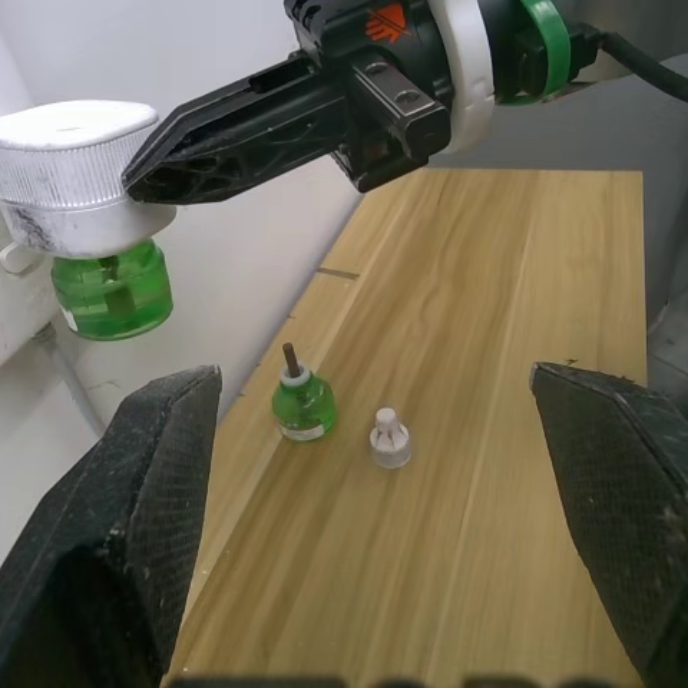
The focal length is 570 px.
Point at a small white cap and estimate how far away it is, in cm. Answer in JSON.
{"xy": [390, 437], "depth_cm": 36.5}
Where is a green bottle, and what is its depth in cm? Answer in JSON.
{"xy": [304, 397], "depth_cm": 38.8}
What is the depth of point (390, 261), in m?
0.554
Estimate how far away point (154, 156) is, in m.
0.178
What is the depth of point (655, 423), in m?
0.070
